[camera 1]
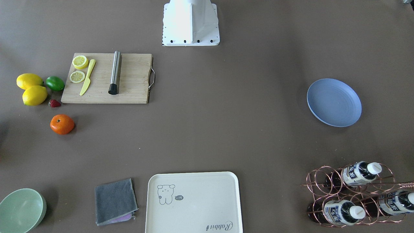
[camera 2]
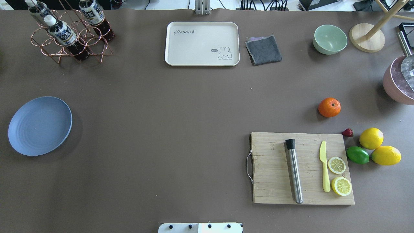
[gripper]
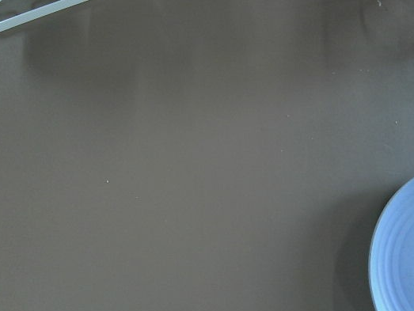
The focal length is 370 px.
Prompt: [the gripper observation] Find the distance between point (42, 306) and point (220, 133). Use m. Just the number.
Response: 0.245

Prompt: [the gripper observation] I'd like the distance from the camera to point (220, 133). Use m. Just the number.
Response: 0.397

